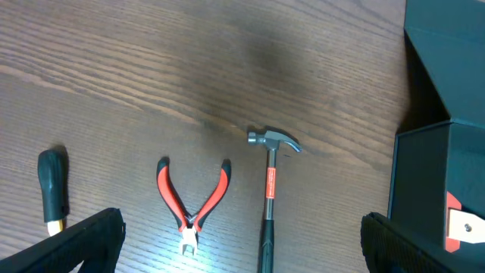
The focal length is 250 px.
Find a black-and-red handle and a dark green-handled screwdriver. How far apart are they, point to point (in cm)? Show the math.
Black-and-red handle: pixel (217, 194), depth ≈ 28.0 cm
Dark green-handled screwdriver: pixel (53, 158), depth ≈ 26.4 cm
Difference in the image plane ≈ 18.2 cm
Depth difference = 28.0 - 26.4 = 1.6 cm
Distance = √(difference in the image plane² + depth difference²) = √(18.2² + 1.6²) = 18.3 cm
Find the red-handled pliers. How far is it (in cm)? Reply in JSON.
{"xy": [189, 222], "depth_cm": 27.6}
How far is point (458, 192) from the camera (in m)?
0.315
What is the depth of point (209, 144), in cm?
29.9
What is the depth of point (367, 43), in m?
0.344
